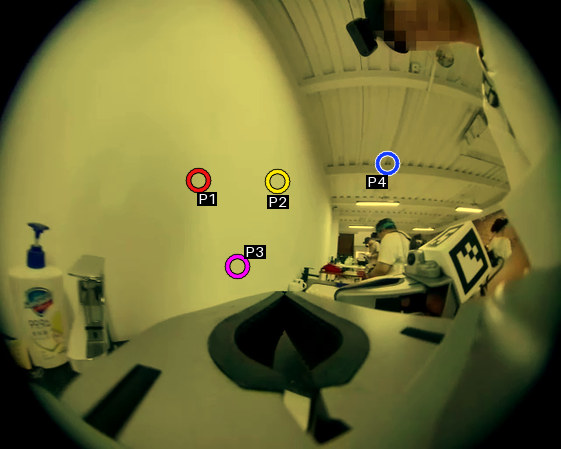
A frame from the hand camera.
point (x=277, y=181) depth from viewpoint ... 70.2 centimetres
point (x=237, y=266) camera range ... 44.8 centimetres
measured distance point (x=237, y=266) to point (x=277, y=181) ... 47.8 centimetres
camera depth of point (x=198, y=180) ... 30.5 centimetres
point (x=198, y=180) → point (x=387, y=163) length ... 313.9 centimetres
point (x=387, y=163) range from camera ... 209.3 centimetres
